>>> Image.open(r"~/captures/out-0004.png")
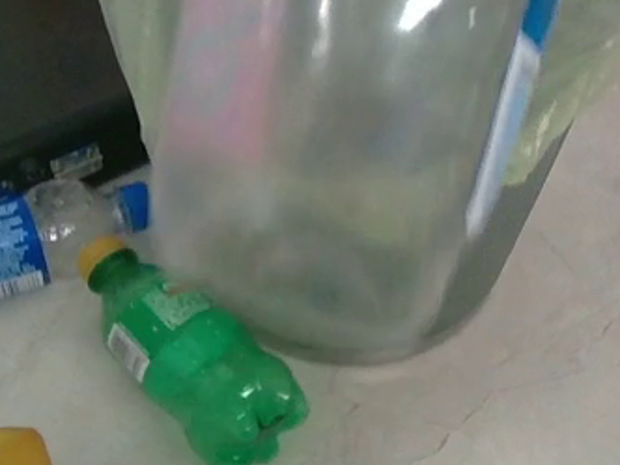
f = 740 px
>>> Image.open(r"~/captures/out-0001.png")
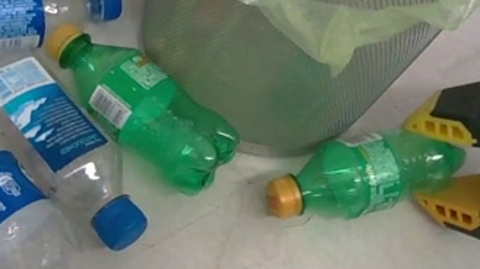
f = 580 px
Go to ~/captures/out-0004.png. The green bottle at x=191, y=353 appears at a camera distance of fifteen inches.
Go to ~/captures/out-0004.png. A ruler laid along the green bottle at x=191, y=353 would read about six inches.
